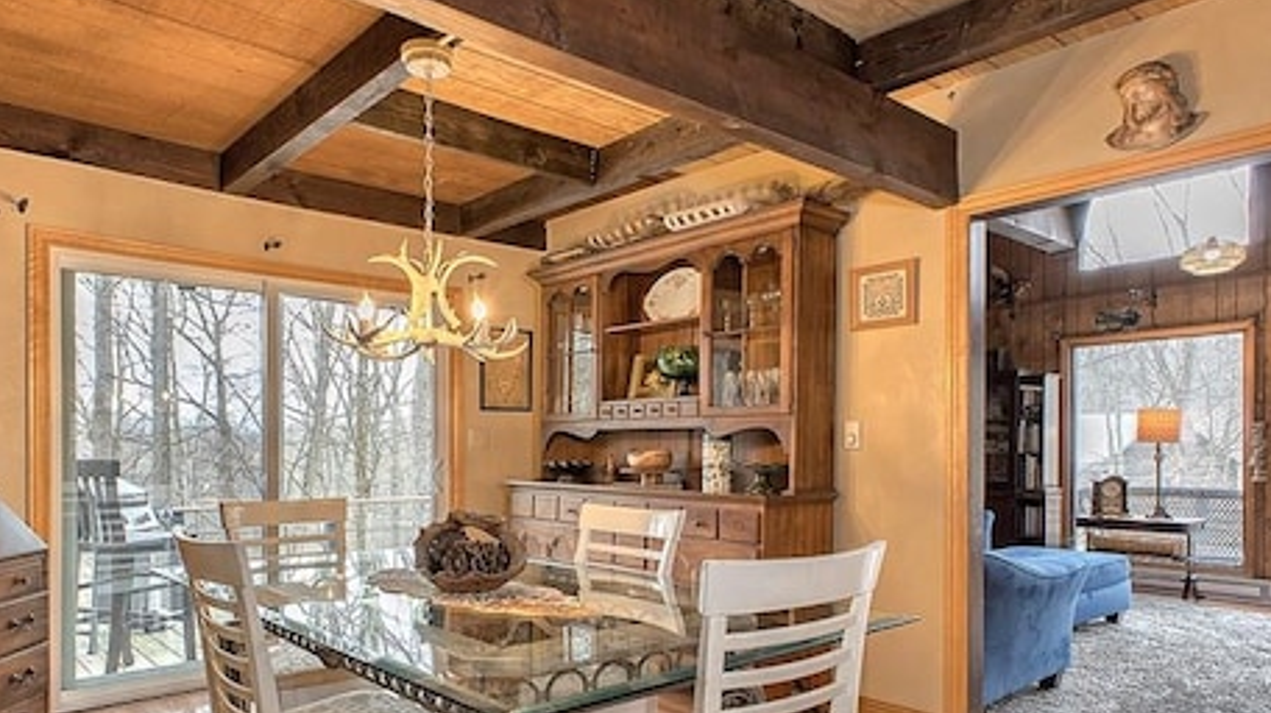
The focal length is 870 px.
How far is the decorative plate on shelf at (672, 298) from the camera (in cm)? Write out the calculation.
Edges: (643, 296), (701, 296)
Physical size ≈ 29.8 cm
Apparent size = 701 − 643 = 58 px
Distance = focal length × physical size ÷ apparent size = 870 × 29.8 ÷ 58 = 447.0 cm
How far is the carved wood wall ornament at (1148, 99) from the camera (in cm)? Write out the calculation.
Edges: (1119, 115), (1204, 115)
Physical size ≈ 27.5 cm
Apparent size = 1204 − 1119 = 85 px
Distance = focal length × physical size ÷ apparent size = 870 × 27.5 ÷ 85 = 281.5 cm
